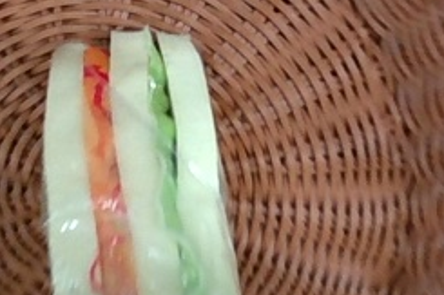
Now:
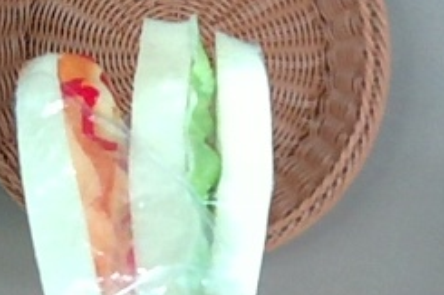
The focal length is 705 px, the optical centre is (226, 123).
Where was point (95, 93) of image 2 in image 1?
moved
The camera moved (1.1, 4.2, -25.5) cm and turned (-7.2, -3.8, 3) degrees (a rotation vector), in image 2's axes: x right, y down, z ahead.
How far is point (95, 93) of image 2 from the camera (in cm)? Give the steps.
In image 1: it moved, so can't triangulate
Depth by eye: about 15.6 cm
